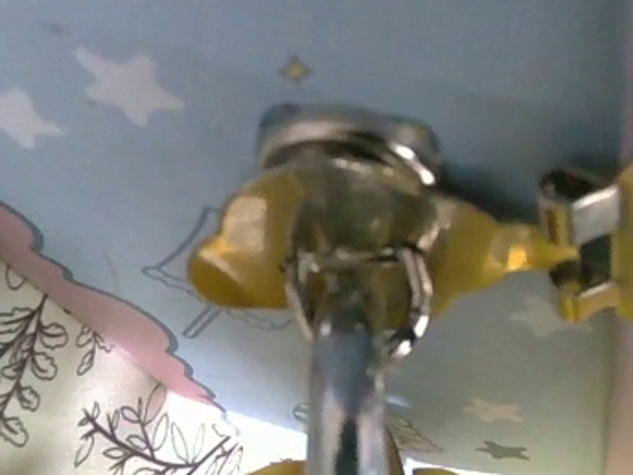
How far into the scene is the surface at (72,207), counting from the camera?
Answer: 6.2 centimeters
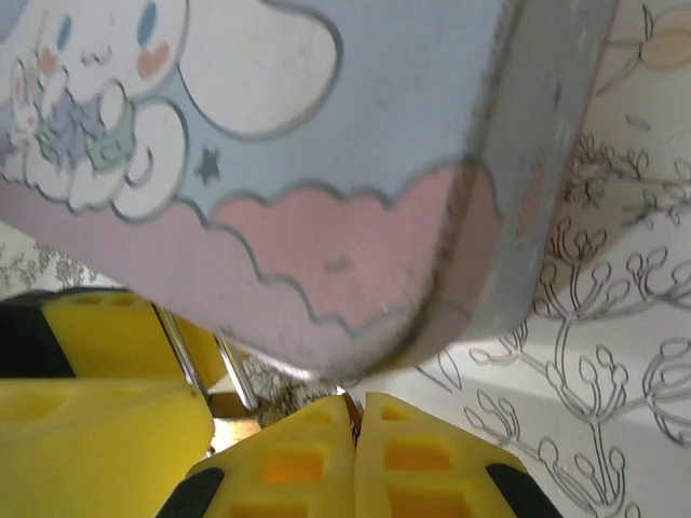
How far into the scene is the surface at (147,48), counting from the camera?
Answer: 7.3 centimeters
